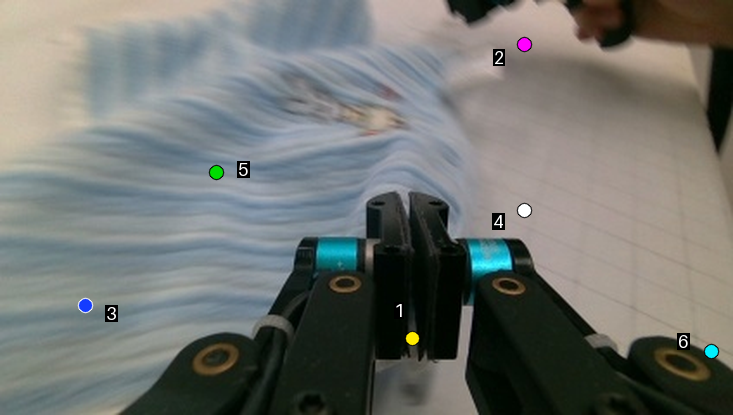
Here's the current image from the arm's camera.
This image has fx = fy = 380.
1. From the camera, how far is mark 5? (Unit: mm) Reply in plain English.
About 180 mm from the camera.
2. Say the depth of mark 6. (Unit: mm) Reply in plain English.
153 mm or so.
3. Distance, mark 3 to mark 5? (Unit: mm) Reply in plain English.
I get 83 mm.
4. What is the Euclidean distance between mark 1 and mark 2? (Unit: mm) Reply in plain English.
It comes to 356 mm.
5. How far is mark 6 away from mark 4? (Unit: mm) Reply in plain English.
Estimated: 93 mm.
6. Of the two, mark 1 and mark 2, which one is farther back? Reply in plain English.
Mark 2 is deeper.
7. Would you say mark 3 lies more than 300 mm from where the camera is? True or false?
False.
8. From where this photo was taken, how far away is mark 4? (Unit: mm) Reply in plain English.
It's roughly 198 mm from the lens.
